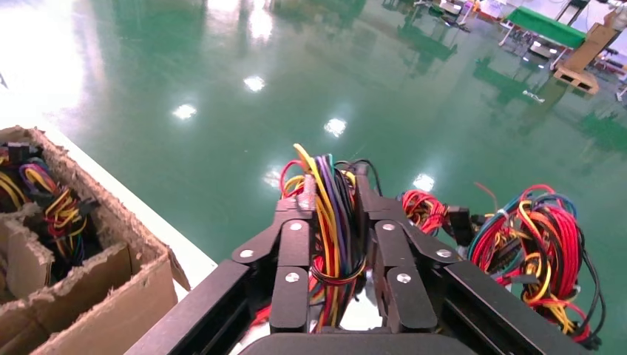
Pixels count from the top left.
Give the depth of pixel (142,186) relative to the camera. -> 1.47 meters
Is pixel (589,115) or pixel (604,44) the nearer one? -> Pixel (589,115)
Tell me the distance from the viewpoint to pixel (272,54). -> 2.63 meters
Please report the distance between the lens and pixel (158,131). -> 1.73 meters
